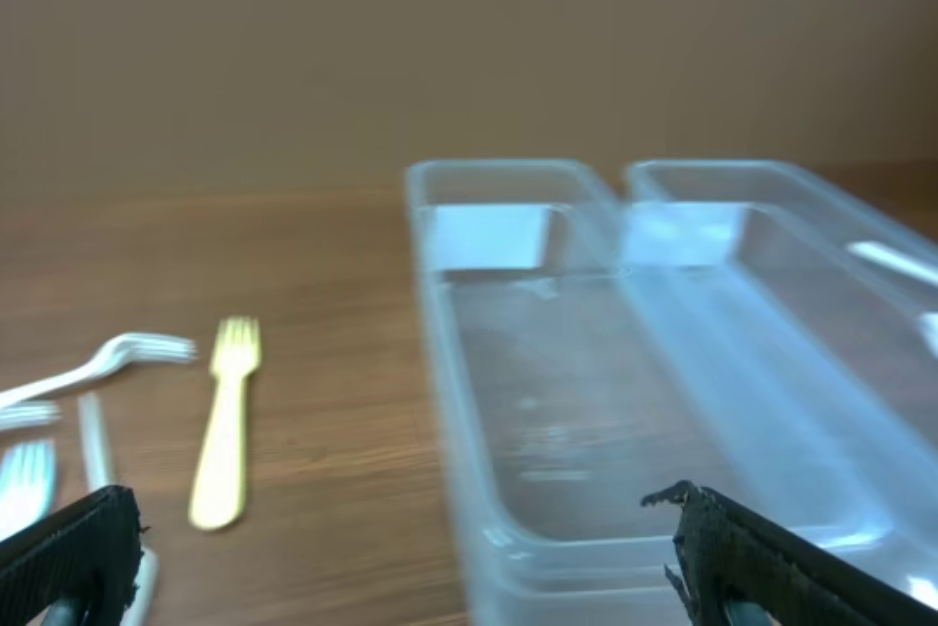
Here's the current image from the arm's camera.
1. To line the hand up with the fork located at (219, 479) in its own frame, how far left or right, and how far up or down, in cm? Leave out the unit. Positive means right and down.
-10.2, 13.8
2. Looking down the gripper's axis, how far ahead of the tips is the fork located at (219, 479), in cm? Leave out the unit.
15.9
